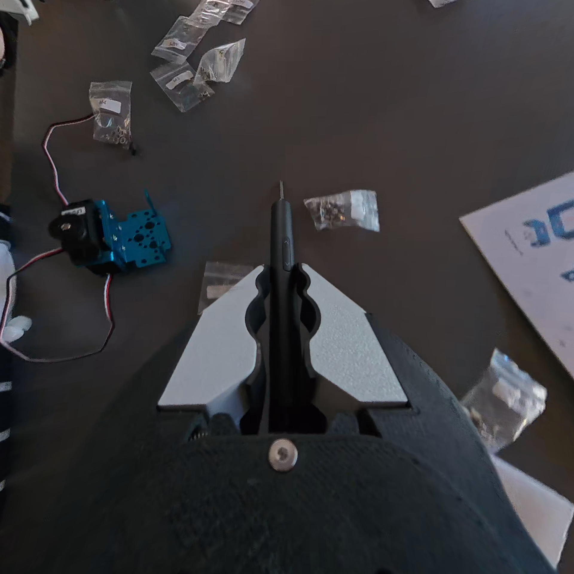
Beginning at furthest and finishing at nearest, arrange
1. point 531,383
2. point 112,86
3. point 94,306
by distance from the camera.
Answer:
1. point 112,86
2. point 94,306
3. point 531,383

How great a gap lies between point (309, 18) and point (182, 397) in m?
0.37

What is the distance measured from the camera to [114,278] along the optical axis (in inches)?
8.28

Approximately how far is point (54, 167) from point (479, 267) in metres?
0.39

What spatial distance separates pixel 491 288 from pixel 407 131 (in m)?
0.15

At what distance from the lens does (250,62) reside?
0.25 metres

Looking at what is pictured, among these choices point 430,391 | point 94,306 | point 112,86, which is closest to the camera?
point 430,391

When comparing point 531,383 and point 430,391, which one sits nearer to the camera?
point 430,391

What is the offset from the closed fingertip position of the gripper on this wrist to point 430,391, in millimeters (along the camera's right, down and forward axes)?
(41, 42, -87)

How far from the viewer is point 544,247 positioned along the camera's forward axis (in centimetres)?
17.7

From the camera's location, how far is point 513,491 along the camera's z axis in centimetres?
13.8

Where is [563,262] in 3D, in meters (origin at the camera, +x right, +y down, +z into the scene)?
(0.198, -0.018, 0.172)

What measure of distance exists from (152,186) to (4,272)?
0.14 m

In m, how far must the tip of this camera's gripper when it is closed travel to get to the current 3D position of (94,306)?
0.17

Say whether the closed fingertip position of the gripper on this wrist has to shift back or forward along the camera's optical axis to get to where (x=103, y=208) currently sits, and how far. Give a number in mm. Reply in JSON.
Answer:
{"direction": "forward", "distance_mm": 34}

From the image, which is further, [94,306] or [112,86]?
[112,86]

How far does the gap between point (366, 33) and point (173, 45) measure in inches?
8.05

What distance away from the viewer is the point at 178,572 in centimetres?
3.7

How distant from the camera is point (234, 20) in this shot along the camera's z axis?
0.864 ft

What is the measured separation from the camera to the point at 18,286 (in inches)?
8.60

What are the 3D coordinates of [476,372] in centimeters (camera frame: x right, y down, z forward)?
(13.0, 5.8, 16.5)

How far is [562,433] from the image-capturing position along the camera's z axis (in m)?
0.15

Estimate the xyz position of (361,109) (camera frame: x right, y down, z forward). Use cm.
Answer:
(6.9, -16.3, 22.1)

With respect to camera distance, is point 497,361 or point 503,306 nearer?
point 497,361

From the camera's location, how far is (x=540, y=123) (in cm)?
20.0

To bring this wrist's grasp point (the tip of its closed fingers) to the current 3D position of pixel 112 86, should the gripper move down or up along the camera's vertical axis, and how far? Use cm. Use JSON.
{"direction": "up", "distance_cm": 17.9}

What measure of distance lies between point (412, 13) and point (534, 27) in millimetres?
109
